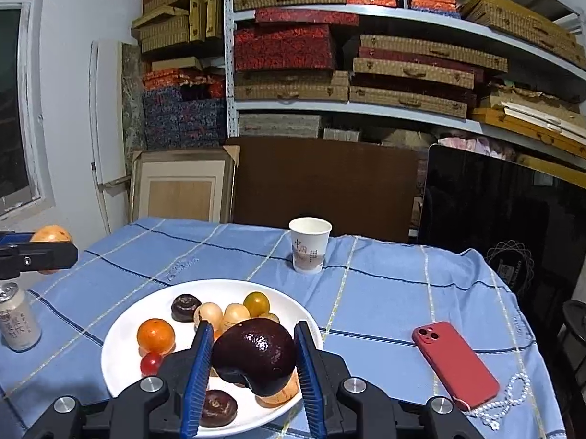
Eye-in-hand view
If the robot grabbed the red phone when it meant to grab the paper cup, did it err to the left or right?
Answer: Right
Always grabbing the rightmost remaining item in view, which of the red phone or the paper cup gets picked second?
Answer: The paper cup
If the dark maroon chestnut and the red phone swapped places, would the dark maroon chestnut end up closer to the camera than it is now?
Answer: No
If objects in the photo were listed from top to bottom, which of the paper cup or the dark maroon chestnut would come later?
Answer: The dark maroon chestnut
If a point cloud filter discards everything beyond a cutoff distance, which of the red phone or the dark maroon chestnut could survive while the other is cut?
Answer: The dark maroon chestnut
